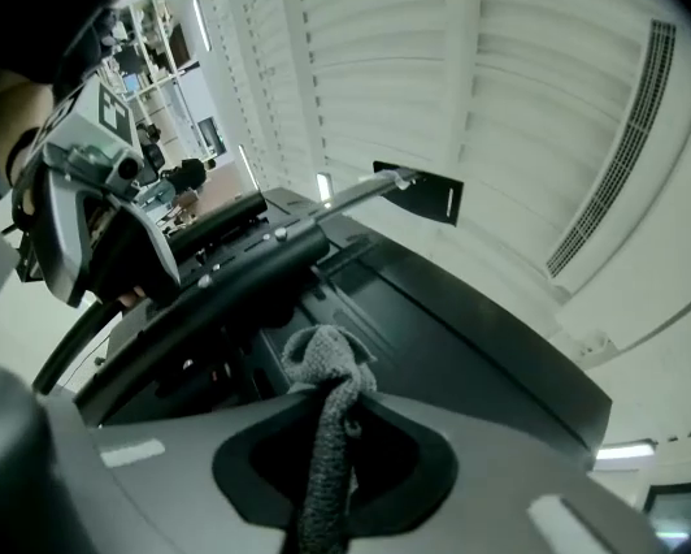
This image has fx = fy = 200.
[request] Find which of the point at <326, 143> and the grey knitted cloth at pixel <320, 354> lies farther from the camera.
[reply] point at <326, 143>
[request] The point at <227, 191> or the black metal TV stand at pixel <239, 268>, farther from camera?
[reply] point at <227, 191>
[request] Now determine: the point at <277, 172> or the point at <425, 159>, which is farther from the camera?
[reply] point at <277, 172>
